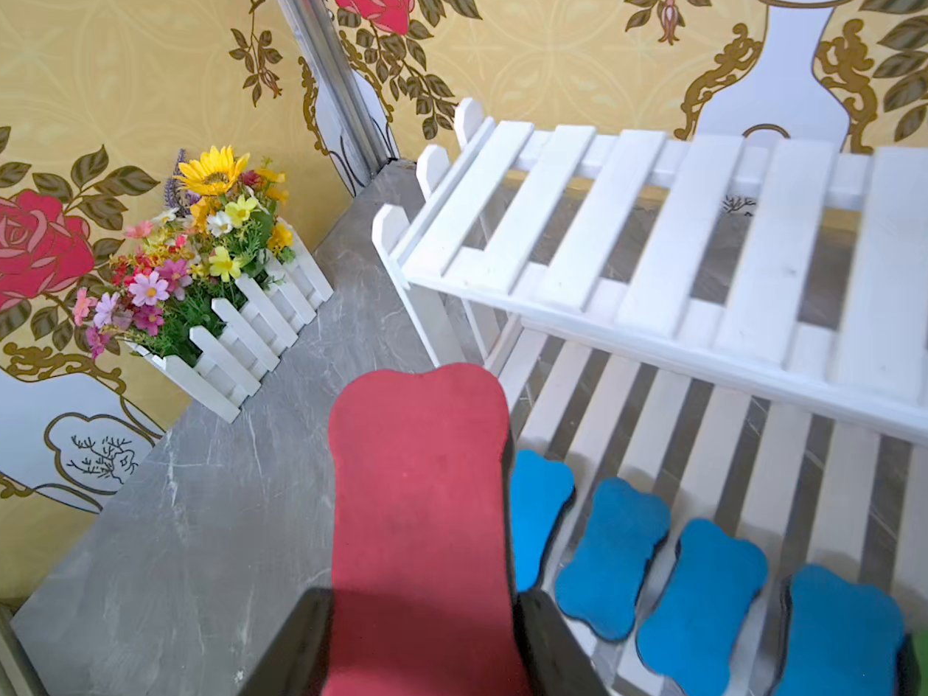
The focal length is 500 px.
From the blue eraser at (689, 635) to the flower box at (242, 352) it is 48.4 cm.
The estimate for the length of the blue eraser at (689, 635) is 6.6 cm.
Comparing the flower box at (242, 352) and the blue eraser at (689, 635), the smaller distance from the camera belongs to the blue eraser.
